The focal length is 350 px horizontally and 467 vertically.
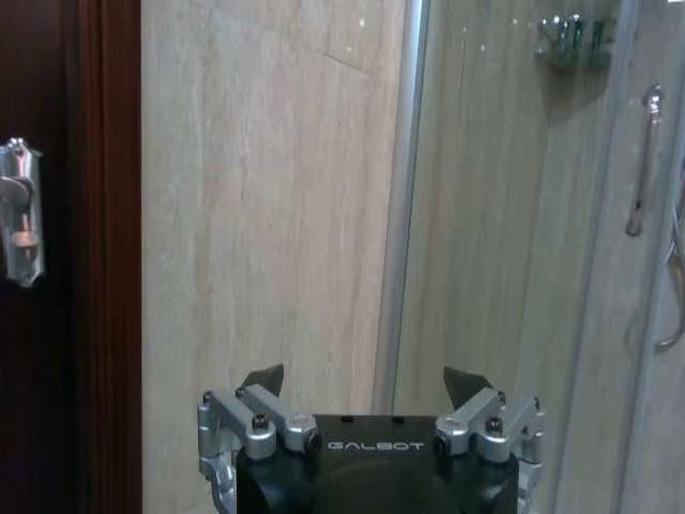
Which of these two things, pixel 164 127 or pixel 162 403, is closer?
pixel 164 127

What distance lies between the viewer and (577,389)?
0.59 m

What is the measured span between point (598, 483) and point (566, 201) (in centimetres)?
35.7

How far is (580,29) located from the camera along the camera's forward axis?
59.4 centimetres

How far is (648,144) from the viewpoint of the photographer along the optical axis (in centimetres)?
52.7

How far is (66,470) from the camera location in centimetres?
47.1

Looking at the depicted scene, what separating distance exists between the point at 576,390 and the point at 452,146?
0.42 meters

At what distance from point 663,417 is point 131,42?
1.47 meters

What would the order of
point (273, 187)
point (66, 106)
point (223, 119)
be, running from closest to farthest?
point (66, 106)
point (223, 119)
point (273, 187)

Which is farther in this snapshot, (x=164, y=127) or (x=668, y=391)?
(x=668, y=391)

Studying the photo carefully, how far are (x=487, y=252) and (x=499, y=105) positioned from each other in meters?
0.22

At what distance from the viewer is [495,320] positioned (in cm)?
68.9

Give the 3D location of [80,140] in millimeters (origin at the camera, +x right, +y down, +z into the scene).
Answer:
(-323, -110, 421)

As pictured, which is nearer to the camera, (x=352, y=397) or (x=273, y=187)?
(x=273, y=187)

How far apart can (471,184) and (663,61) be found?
1.025 ft

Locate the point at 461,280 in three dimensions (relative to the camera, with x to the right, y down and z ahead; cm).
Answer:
(24.3, 2.8, 74.0)

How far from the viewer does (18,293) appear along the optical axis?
0.46m

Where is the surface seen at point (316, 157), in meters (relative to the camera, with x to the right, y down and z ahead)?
(-0.056, -0.142, 0.638)

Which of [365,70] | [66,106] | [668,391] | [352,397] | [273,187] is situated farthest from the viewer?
[668,391]

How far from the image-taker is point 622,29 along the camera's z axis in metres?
0.55

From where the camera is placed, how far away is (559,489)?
24.01 inches

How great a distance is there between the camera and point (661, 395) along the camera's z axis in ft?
3.42

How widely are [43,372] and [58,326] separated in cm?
4.7
